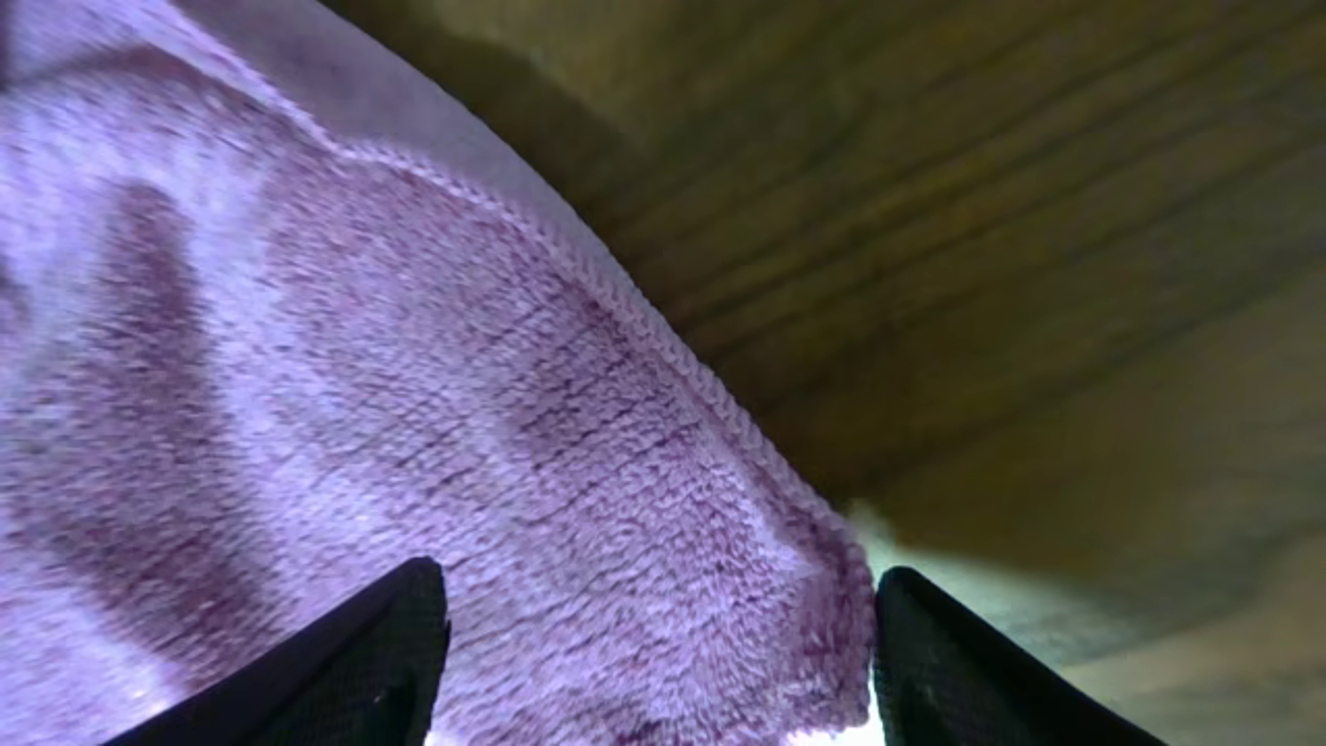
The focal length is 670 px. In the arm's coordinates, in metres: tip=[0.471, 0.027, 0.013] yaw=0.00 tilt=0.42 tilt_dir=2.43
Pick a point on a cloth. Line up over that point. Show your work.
Cloth: at (347, 371)
Spot straight below the gripper: (691, 563)
Error right in the picture ~ -0.065 m
Error up in the picture ~ 0.030 m
Picture right, in the arm's axes = (cos(yaw), sin(yaw)) = (cos(0.00), sin(0.00)) = (1.000, 0.000)
Picture up, in the arm's axes = (-sin(yaw), cos(yaw)) = (0.000, 1.000)
Move = error right * picture right + error up * picture up = -0.065 * (1.000, 0.000) + 0.030 * (0.000, 1.000) = (-0.065, 0.030) m
Target = tip + move = (0.471, 0.027) + (-0.065, 0.030) = (0.406, 0.057) m
Distance to move = sqrt((-0.065)**2 + 0.030**2) = 0.072 m
Lined up before the move (within 0.02 m)? 0.072 >= 0.02, so no
